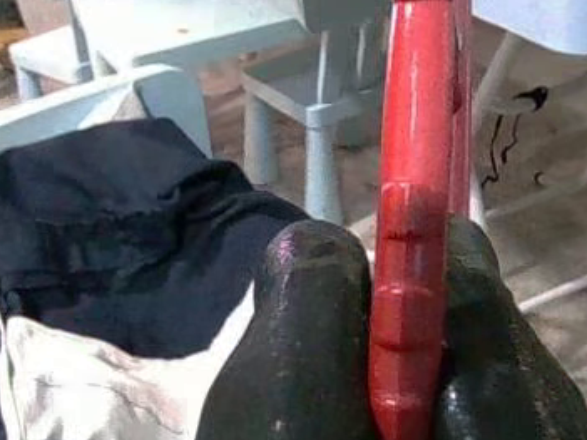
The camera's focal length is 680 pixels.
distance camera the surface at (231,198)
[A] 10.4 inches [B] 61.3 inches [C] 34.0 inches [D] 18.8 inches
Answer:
D
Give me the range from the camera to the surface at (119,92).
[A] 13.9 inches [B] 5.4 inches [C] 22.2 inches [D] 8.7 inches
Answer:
C
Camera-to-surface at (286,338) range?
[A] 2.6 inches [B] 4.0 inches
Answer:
A
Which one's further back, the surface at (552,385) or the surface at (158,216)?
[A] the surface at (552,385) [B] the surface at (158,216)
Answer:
B
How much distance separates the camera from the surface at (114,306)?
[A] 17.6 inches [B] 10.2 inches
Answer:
A
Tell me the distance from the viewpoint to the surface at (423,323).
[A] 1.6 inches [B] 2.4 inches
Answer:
B
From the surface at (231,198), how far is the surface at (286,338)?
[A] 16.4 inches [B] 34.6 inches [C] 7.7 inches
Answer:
A
